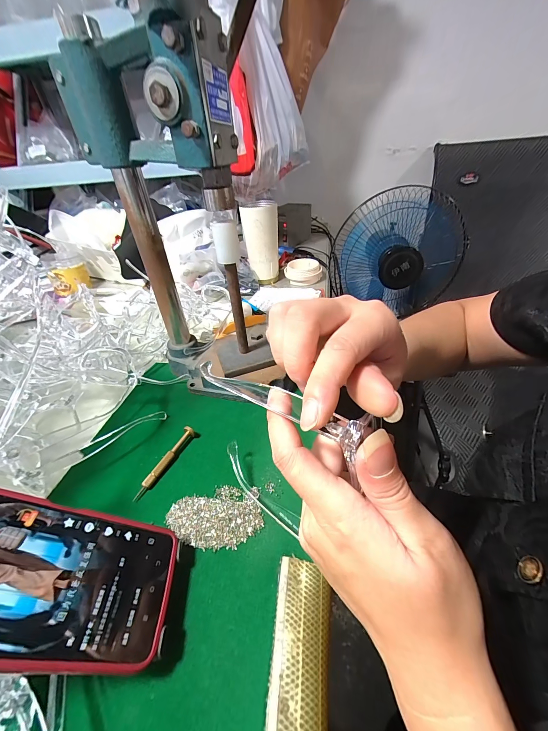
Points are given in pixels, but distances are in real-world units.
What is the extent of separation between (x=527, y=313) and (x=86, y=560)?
0.397m

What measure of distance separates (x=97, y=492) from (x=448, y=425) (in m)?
0.831

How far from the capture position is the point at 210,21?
0.201m

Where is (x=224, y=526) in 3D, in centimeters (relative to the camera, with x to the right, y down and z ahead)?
(-4.4, 14.2, 24.7)

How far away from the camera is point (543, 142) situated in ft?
2.951

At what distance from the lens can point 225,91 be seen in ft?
0.758

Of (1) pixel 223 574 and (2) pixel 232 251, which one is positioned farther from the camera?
(2) pixel 232 251

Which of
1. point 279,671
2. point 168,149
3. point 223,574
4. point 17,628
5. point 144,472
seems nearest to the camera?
point 17,628

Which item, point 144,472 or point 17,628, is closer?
point 17,628

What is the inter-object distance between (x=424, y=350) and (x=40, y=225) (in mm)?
1005

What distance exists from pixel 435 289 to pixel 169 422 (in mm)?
767

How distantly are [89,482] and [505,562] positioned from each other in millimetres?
356

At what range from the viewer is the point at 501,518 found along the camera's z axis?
0.186 metres

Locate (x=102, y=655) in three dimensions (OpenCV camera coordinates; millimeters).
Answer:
(-101, 170, 163)

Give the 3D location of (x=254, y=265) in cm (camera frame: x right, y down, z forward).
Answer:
(-4.4, -22.8, 63.7)

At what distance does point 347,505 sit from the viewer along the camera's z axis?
128 mm

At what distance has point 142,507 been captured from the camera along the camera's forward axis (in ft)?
0.884

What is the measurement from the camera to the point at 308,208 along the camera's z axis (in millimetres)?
894

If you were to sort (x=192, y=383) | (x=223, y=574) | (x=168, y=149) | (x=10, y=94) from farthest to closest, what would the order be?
(x=10, y=94) > (x=192, y=383) > (x=168, y=149) > (x=223, y=574)

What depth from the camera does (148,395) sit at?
0.393 meters

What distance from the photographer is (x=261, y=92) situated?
537mm

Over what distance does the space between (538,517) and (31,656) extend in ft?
0.956

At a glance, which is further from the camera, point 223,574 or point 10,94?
point 10,94
